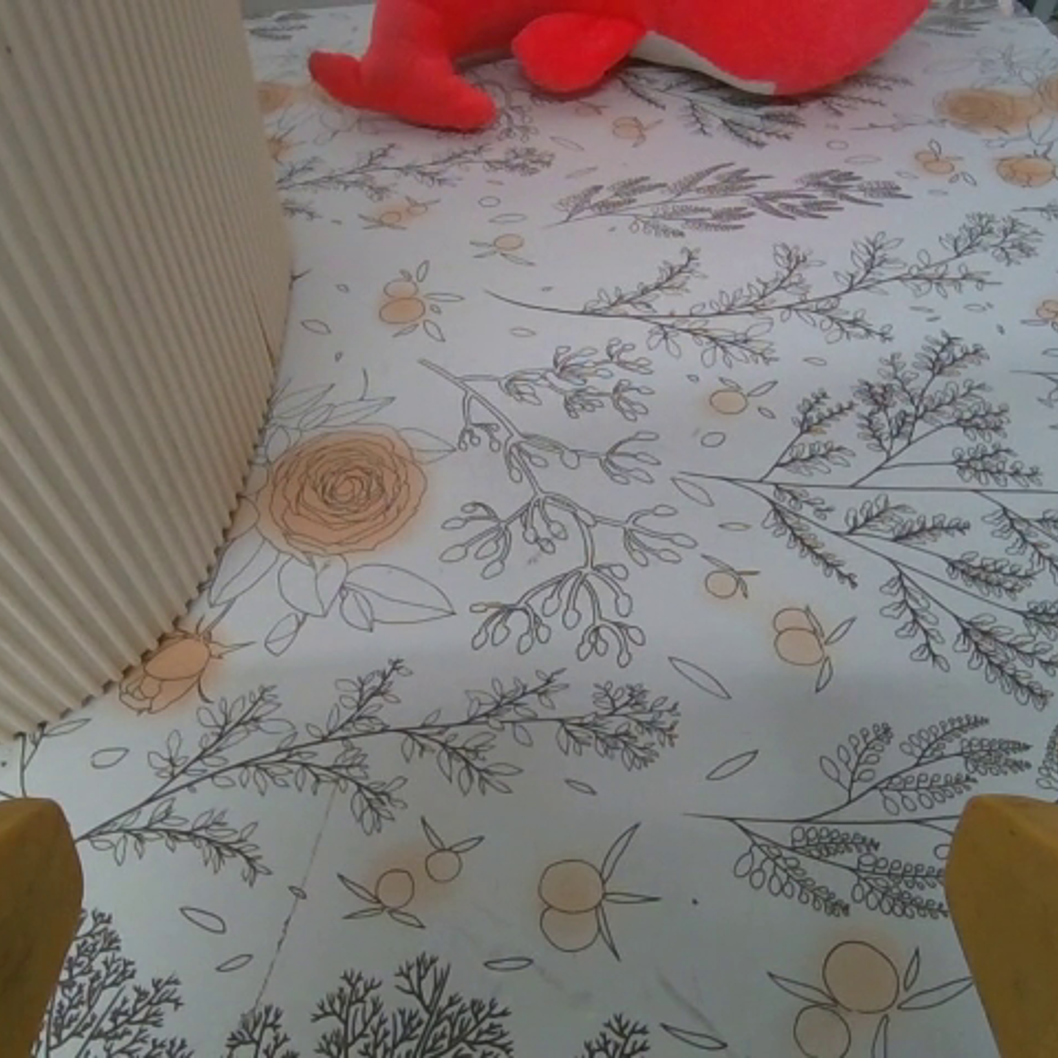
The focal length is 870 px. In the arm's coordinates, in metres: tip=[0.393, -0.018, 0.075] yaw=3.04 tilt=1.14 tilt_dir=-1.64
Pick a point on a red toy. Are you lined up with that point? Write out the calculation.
Red toy: pixel (765, 45)
Spot straight below the gripper: (536, 972)
Gap right in the image ≈ 0.080 m
Gap up in the image ≈ 0.258 m
Image right, in the arm's axes = (cos(yaw), sin(yaw)) = (cos(3.04), sin(3.04)) = (-0.995, 0.101)
Image up, in the arm's axes = (-sin(yaw), cos(yaw)) = (-0.101, -0.995)
Move = gap right × image right + gap up × image up = 0.080 × (-0.995, 0.101) + 0.258 × (-0.101, -0.995) = (-0.106, -0.249) m
Target = tip + move = (0.393, -0.018) + (-0.106, -0.249) = (0.287, -0.267) m
Length of the move = √((-0.106)² + (-0.249)²) = 0.271 m
Lined up (within 0.02 m)? 0.271 ≥ 0.02, so no
